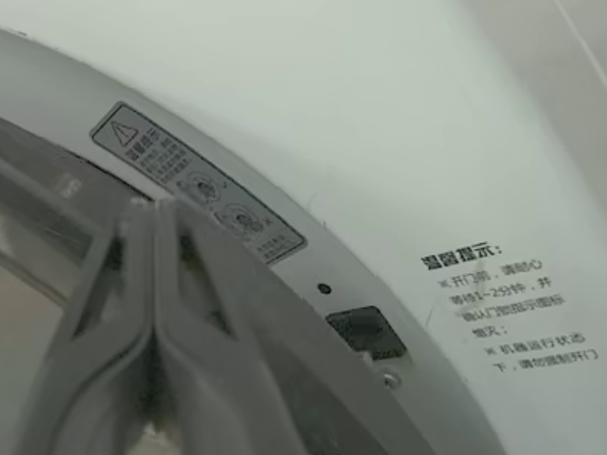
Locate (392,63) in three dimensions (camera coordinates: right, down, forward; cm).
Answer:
(2.0, -3.8, 18.0)

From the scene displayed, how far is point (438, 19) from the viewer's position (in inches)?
6.67

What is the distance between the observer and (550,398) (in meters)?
0.229

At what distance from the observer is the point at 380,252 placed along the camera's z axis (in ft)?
0.721

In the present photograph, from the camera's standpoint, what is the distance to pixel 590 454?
0.776 ft

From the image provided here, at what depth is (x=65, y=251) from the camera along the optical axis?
6.63 inches

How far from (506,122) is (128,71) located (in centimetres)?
10.0

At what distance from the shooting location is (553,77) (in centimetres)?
18.4

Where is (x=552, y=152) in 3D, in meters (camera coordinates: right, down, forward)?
(0.054, -0.017, 0.182)

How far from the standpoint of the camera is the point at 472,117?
0.183m

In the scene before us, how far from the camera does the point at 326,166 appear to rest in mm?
207

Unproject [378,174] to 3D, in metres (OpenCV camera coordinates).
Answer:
(0.018, -0.014, 0.203)

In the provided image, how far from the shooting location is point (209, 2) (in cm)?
18.6
